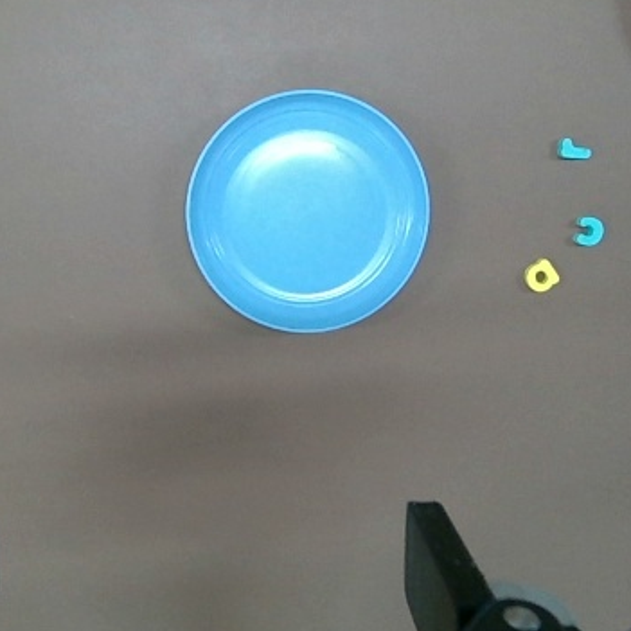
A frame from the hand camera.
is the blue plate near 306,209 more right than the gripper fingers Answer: yes
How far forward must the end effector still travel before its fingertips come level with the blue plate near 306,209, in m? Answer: approximately 0.428 m
